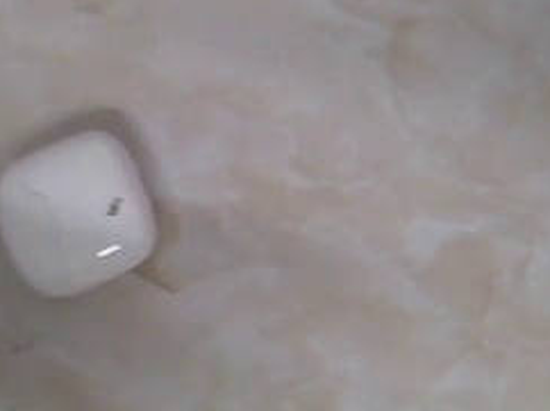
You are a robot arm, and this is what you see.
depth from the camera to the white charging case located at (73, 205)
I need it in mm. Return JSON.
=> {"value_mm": 265}
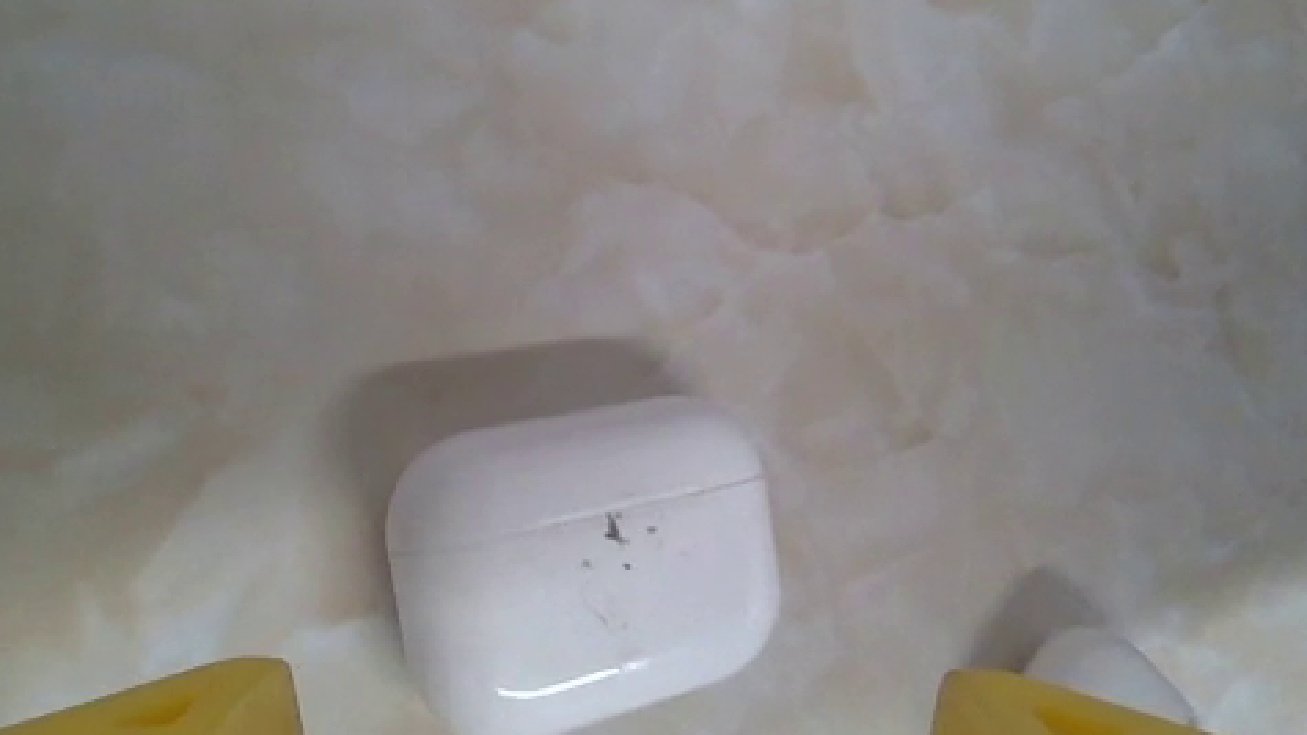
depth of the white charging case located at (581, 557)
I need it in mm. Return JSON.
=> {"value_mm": 151}
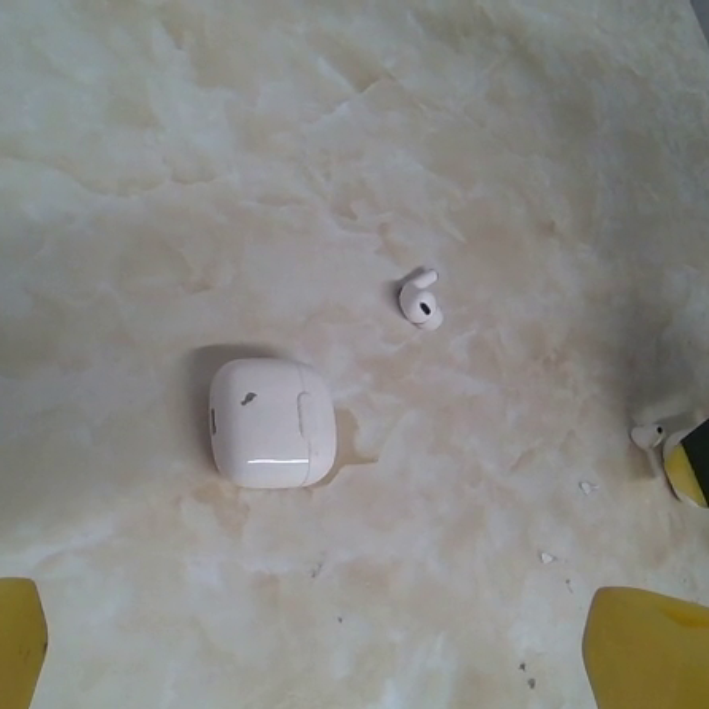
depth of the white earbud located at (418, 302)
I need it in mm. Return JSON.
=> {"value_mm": 280}
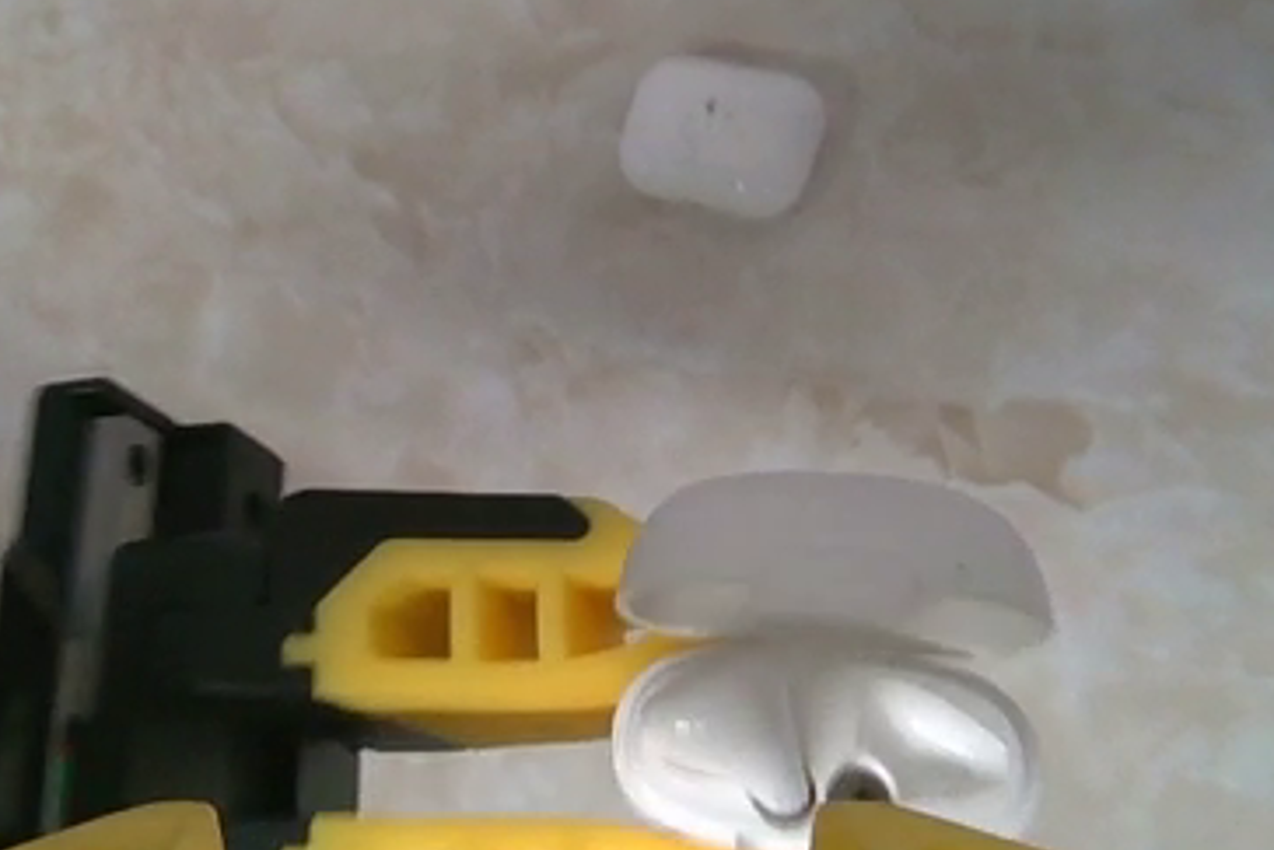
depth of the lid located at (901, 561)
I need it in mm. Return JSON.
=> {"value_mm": 139}
